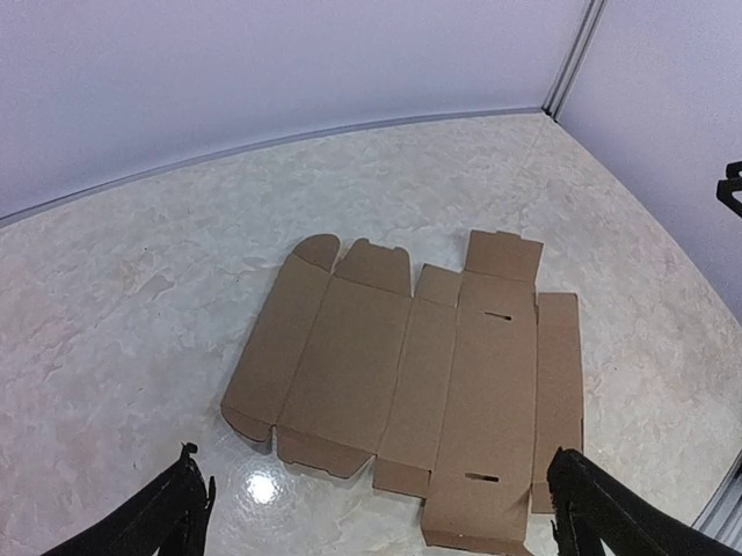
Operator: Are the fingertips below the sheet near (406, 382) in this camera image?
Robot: yes
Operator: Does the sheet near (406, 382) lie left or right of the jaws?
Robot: right
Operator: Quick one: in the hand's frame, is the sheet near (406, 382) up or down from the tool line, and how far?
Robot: down: 16.5 cm
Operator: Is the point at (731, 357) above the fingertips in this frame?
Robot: yes
